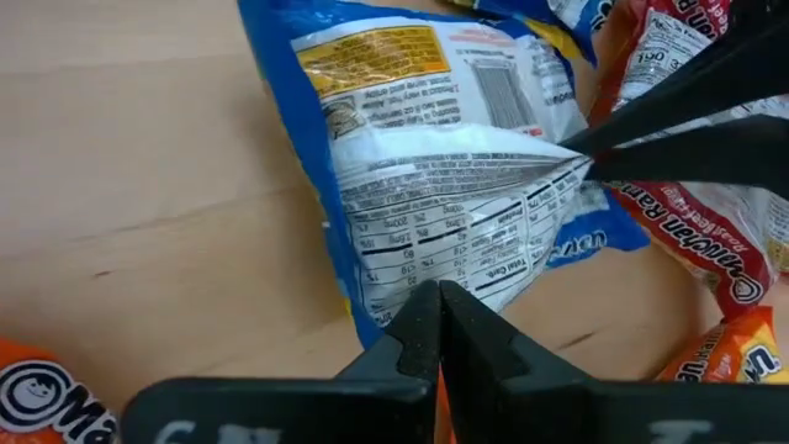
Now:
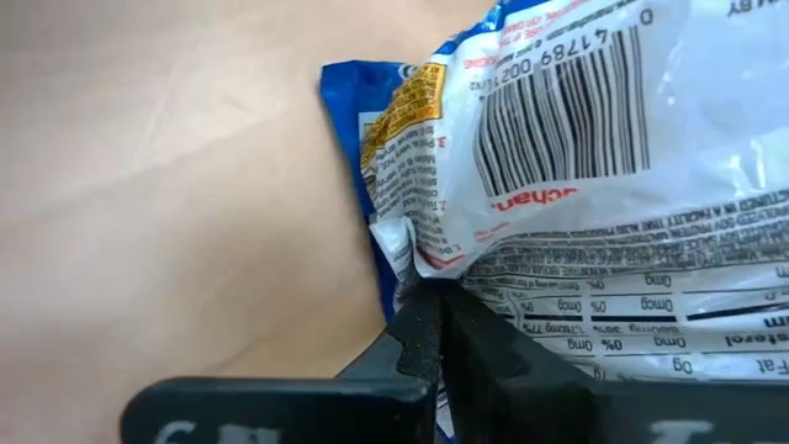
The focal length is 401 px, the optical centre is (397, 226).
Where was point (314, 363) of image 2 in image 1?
[198, 245]
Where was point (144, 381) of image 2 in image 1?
[48, 217]
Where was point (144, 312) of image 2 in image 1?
[64, 164]
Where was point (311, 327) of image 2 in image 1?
[202, 216]
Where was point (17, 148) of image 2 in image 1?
out of view
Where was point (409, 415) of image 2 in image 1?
on the gripper
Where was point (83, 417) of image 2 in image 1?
out of view
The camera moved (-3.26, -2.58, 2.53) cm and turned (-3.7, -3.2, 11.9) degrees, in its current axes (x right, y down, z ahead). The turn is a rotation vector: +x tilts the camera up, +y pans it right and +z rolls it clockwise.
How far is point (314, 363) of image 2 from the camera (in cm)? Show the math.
Same point in image 1: (198, 245)
Lens distortion: small
Without the rotation = (198, 245) rotated by (3.7, 3.2, -11.9) degrees = (231, 256)
Shift in y = 256 − 363 = -107 px
Pixels from centre = 256 − 226 = 30 px
Depth = (focal length × move down − pixels from centre × move ahead) / shift = (401 × (-2.58) − 30 × 2.53) / (-107) = (-1034.58 − 75.9) / (-107) = -1110.48 / (-107) = 10.4 cm
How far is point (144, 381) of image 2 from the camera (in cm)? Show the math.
Same point in image 1: (48, 217)
Lens distortion: small
Without the rotation = (48, 217) rotated by (3.7, 3.2, -11.9) degrees = (89, 259)
Shift in y = 259 − 381 = -122 px
Pixels from centre = 259 − 226 = 33 px
Depth = (focal length × move down − pixels from centre × move ahead) / shift = (401 × (-2.58) − 33 × 2.53) / (-122) = (-1034.58 − 83.49) / (-122) = -1118.07 / (-122) = 9.2 cm
